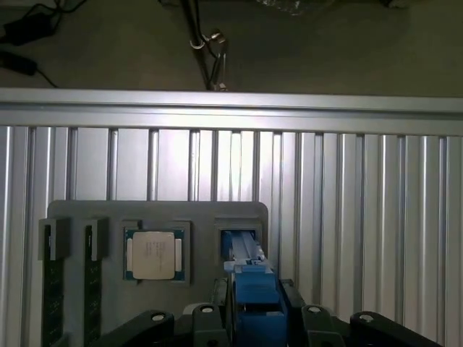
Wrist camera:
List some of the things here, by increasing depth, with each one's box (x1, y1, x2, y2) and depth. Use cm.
- gray plastic tray: [48, 201, 268, 347], 25.8 cm
- black power adapter: [1, 13, 55, 46], 107.8 cm
- black power adapter: [0, 51, 58, 87], 108.1 cm

